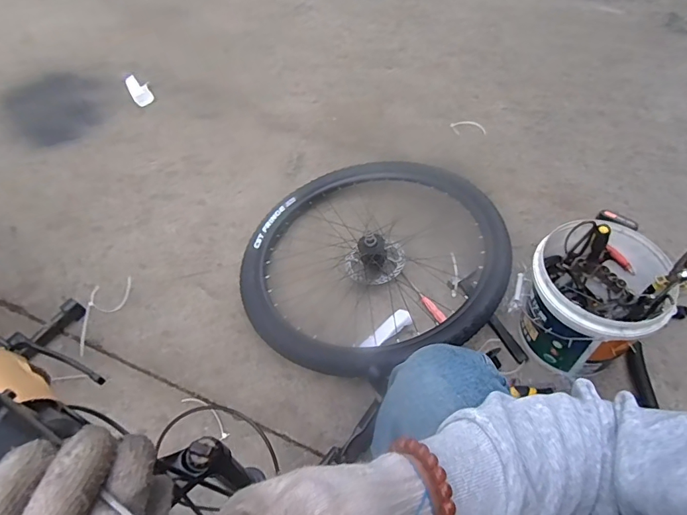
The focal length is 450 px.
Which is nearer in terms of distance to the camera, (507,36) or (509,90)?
(509,90)

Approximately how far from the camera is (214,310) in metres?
1.146

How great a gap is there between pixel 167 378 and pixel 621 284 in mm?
1042

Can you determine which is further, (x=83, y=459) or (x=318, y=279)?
(x=318, y=279)

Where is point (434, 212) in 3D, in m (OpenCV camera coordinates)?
(0.246, -0.122, 1.184)

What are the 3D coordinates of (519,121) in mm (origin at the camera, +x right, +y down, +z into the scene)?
(641, -496, 1573)

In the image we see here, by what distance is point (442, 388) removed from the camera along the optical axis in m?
0.430

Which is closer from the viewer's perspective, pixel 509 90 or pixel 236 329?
pixel 236 329

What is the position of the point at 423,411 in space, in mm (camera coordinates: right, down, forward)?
(77, 146, 419)

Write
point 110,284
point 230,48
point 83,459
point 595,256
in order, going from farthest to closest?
point 230,48, point 110,284, point 595,256, point 83,459

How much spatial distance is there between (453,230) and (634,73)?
4.088 feet

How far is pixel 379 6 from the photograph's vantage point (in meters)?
2.194

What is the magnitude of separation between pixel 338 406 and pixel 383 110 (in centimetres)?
109.7

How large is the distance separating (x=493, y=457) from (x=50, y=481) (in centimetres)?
25.0

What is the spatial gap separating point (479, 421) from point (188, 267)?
3.441ft

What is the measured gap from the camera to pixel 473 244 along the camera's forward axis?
44.74 inches

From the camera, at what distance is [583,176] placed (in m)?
1.381

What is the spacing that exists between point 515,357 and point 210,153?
1.143 metres

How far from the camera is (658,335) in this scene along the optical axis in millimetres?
1009

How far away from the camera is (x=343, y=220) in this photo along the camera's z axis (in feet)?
4.088

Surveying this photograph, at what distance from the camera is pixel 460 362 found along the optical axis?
0.460 meters

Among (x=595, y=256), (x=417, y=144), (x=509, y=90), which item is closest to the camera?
(x=595, y=256)

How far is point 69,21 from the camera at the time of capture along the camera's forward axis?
2213mm
